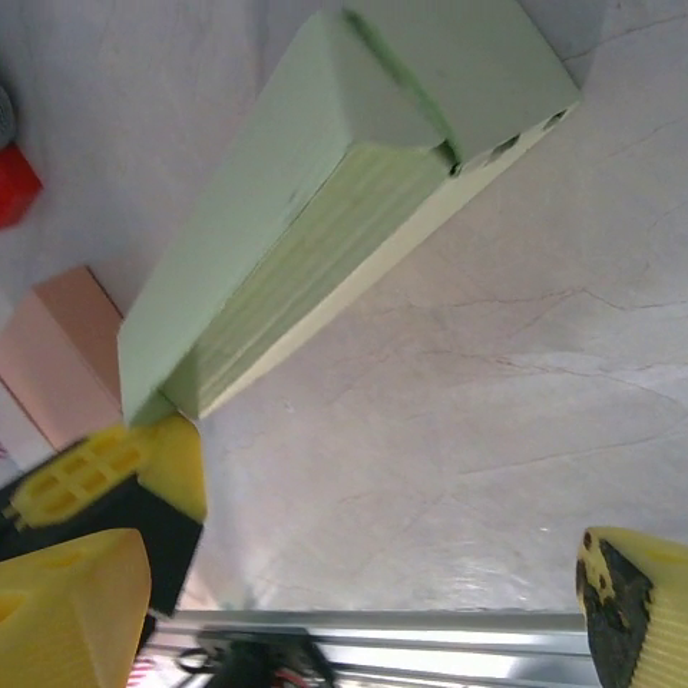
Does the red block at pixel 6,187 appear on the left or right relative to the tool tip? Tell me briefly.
Left, as far as I can tell.
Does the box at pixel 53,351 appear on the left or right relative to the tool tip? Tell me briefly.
Left, as far as I can tell.
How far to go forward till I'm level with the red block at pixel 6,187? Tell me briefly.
308 mm ahead.
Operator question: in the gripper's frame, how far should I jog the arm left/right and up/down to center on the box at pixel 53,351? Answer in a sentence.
It's 208 mm left and 102 mm down.
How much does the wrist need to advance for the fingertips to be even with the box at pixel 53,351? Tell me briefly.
About 276 mm.
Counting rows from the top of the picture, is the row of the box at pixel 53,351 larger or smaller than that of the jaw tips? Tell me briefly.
The row number is smaller for the box at pixel 53,351.
